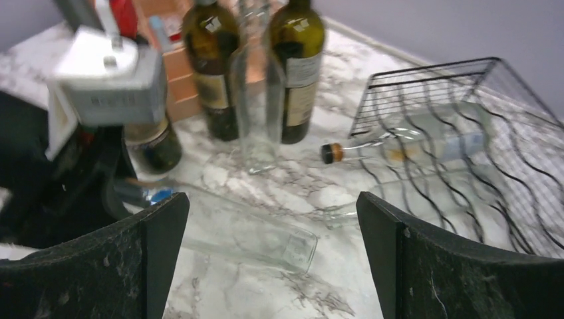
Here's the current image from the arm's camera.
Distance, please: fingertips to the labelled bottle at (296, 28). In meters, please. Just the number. 0.242
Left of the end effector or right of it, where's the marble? left
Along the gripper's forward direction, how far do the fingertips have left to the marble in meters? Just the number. 0.030
